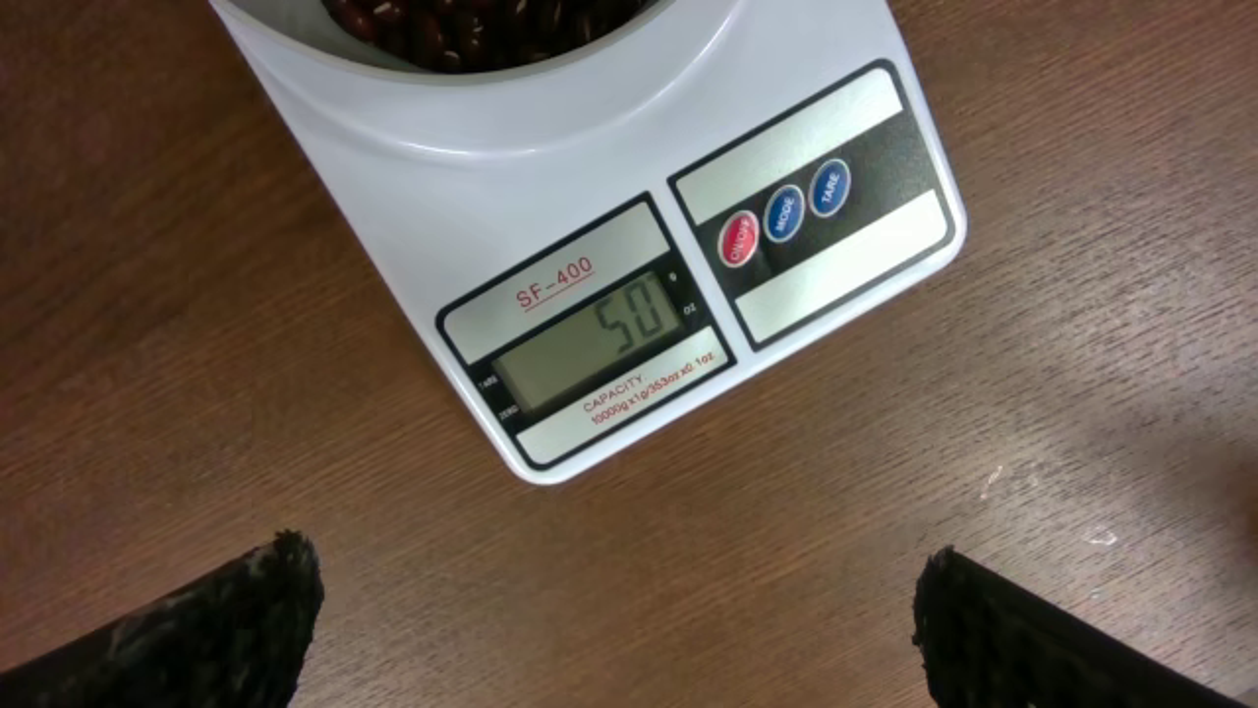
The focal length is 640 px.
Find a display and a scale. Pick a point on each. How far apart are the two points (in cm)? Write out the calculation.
Display: pixel (614, 327), depth ≈ 18.0 cm
Scale: pixel (643, 205), depth ≈ 17.2 cm
Offset in the image plane ≈ 3.3 cm
Depth offset = 18.0 − 17.2 = 0.8 cm
Total distance = √(offset in the image plane² + depth offset²) = √(3.3² + 0.8²) = 3.4 cm
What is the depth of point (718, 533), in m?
0.212
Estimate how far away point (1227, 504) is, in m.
0.220
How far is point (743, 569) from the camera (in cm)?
21.4
